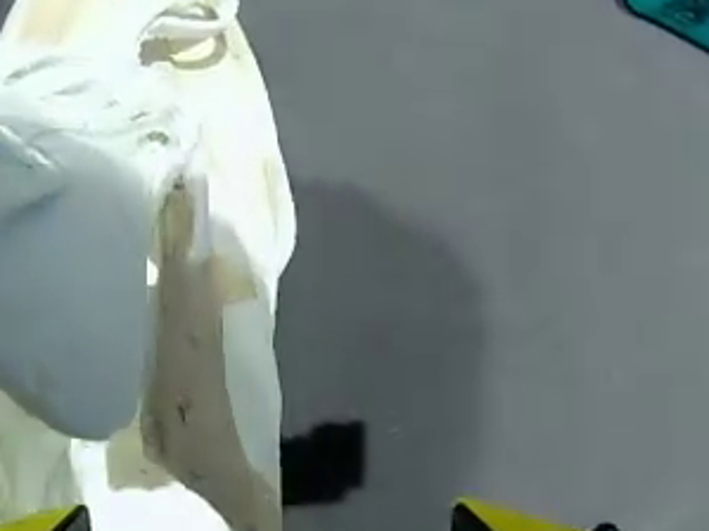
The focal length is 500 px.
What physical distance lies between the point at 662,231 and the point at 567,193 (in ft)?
0.248

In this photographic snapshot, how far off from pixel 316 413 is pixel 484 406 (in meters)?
0.076

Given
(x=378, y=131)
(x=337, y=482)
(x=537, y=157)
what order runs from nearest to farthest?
(x=337, y=482) < (x=378, y=131) < (x=537, y=157)

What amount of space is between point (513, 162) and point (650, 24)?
0.187 m

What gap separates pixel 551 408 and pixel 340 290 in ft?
0.386

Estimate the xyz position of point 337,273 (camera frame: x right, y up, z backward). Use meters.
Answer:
(-0.007, -0.003, -0.202)

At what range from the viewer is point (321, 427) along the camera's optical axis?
7.61 inches

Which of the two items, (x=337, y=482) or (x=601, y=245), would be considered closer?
(x=337, y=482)

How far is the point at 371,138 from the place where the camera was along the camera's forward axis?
21.2cm

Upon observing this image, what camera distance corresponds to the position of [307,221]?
200 millimetres

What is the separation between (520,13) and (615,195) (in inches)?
4.32

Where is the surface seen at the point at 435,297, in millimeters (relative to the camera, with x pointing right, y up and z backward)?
(34, -13, -211)

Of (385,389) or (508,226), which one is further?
(508,226)

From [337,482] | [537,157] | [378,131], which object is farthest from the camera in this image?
[537,157]

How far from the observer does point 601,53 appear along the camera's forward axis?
0.844ft

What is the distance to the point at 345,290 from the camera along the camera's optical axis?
0.661 feet

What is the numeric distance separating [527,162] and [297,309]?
5.18 inches

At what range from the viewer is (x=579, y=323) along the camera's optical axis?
0.755 feet

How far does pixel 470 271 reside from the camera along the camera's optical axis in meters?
0.217

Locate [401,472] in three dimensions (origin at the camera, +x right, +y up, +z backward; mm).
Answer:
(22, -86, -200)

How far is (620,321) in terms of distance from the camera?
0.779ft

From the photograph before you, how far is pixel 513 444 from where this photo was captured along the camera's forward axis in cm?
21.4

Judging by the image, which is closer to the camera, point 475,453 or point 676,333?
point 475,453
